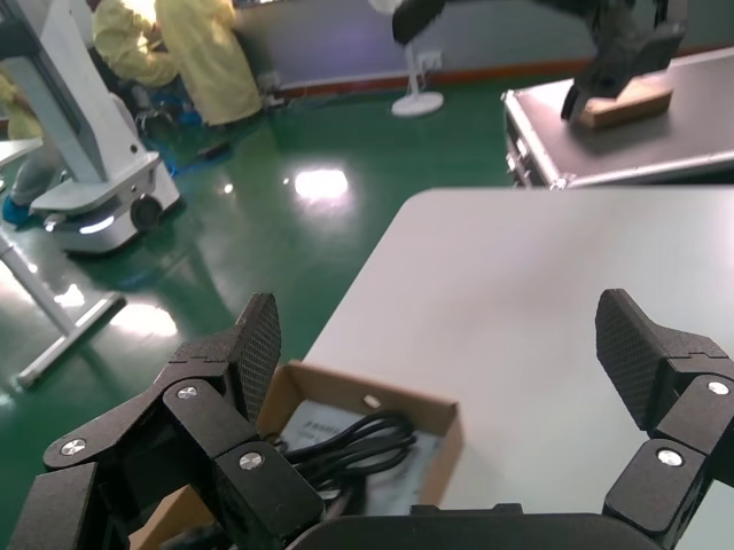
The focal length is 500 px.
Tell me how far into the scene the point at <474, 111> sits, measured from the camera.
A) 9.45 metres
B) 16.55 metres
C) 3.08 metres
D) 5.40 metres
C) 3.08 metres
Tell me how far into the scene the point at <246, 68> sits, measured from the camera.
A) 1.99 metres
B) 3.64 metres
B) 3.64 metres
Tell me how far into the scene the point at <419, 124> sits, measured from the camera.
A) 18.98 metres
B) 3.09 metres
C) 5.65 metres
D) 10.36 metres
B) 3.09 metres
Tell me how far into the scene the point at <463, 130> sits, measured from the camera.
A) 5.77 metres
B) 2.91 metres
B) 2.91 metres
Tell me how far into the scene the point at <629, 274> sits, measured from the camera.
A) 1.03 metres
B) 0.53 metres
B) 0.53 metres
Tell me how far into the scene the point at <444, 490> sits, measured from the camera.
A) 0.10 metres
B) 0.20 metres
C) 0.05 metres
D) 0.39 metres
D) 0.39 metres
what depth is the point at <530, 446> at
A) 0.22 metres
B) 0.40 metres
B) 0.40 metres
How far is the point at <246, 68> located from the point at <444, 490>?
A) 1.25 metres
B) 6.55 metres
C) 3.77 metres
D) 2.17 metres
C) 3.77 metres
